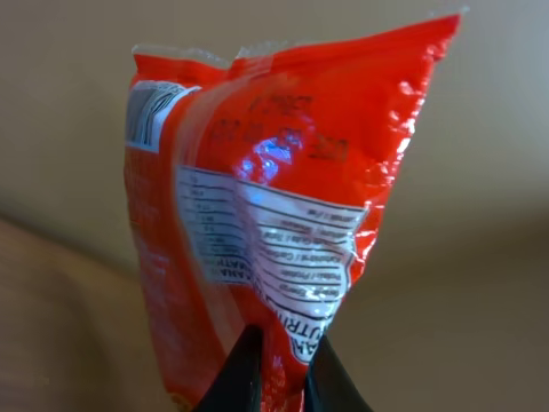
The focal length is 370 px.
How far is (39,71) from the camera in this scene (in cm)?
18.5

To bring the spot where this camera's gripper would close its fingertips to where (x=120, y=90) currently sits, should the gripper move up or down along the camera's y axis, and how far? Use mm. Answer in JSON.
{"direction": "up", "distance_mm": 98}

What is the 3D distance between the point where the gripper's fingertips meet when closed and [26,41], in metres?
0.177

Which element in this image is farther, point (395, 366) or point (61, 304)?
point (395, 366)

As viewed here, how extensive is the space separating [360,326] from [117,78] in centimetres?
52.2

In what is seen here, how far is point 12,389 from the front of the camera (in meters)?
0.226

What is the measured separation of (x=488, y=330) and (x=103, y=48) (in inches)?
23.12

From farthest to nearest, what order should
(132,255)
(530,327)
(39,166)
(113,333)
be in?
(530,327) > (132,255) > (113,333) > (39,166)

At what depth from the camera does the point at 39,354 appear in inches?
9.91

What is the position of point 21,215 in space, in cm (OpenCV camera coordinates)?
(-18.2, 0.7, 26.9)

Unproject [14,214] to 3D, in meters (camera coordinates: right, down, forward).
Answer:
(-0.185, 0.006, 0.266)

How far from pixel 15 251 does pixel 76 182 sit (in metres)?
0.065

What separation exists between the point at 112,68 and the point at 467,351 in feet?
1.878

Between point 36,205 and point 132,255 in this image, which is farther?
point 132,255

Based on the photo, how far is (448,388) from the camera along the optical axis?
1.714ft

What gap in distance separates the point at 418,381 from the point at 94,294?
0.463 meters

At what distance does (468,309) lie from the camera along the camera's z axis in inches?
21.65

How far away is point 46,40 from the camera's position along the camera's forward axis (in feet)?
0.568

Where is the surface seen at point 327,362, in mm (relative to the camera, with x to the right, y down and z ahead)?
(10, 30, 70)

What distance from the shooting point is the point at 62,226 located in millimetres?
290

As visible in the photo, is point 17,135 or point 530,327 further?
point 530,327

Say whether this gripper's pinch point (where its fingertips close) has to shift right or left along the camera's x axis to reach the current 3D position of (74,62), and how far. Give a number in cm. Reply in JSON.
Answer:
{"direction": "left", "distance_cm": 10.1}

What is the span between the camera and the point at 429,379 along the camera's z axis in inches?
21.02

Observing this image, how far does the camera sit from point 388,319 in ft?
1.907

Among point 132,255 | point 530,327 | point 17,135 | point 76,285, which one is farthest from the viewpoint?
point 530,327

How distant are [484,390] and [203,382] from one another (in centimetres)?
54.4

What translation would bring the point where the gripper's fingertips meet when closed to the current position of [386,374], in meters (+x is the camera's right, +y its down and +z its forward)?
(0.166, 0.220, 0.459)
